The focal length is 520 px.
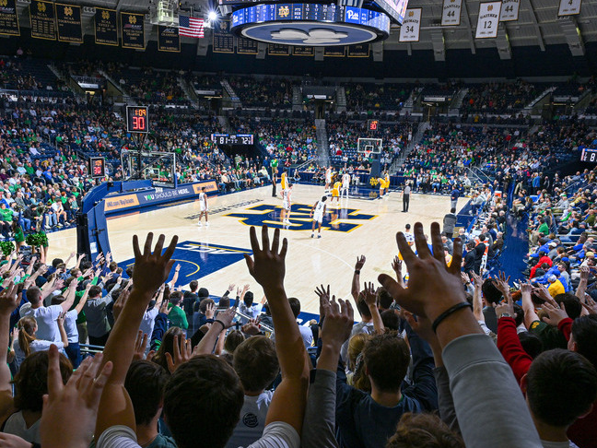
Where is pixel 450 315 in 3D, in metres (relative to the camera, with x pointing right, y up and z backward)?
(0.39, -0.24, -1.35)

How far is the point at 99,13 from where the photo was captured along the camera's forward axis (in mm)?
29742

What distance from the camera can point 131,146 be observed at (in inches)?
1165

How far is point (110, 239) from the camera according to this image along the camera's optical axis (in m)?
16.9

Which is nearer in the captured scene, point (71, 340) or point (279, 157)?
point (71, 340)

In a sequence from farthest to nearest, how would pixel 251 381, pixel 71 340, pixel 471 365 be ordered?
pixel 71 340 > pixel 251 381 > pixel 471 365

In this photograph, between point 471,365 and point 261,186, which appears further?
point 261,186

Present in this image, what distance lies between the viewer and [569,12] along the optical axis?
20298 millimetres

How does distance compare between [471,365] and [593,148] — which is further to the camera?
[593,148]

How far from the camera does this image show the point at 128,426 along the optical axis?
1.71m

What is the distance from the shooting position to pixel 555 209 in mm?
19259

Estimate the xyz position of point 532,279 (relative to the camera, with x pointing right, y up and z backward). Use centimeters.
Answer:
(494, -119, -1117)

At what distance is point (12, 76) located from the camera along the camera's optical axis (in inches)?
1227

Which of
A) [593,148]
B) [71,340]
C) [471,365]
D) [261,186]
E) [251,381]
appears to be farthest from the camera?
[261,186]

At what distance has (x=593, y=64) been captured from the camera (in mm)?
35528

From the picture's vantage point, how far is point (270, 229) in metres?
19.7

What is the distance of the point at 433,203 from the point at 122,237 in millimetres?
17022

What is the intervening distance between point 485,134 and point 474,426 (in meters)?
40.1

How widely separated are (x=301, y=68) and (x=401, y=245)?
150 feet

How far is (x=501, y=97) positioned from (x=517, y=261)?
2879cm

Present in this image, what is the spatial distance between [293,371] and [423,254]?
717mm

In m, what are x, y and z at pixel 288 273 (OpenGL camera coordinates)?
(-0.28, -1.33, -13.94)

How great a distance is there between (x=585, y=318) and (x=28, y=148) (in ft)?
84.5
